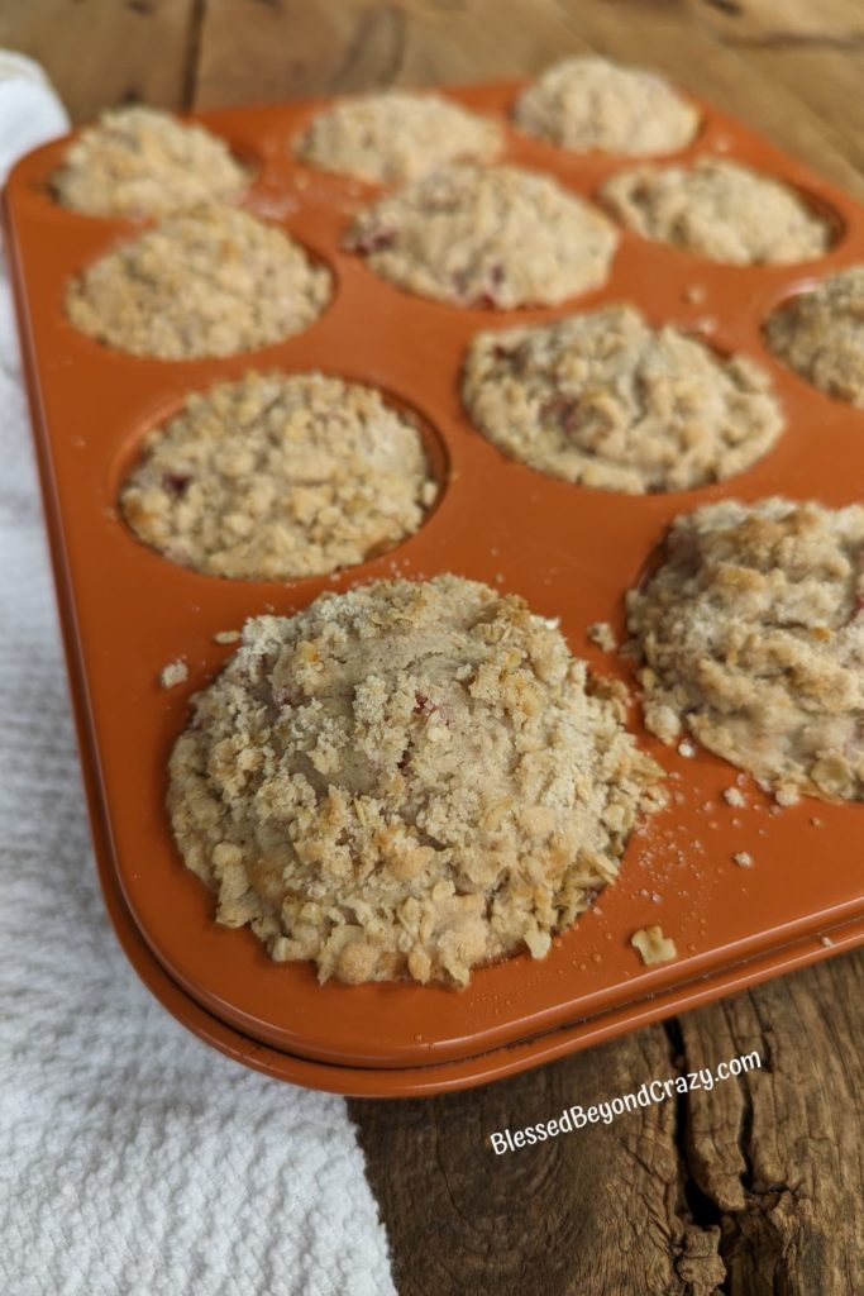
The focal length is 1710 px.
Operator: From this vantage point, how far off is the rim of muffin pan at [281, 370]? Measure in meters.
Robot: The camera is 0.365 meters from the rim of muffin pan at [281, 370].
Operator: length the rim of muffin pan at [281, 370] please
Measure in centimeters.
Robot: I'd guess 7.0 centimeters.
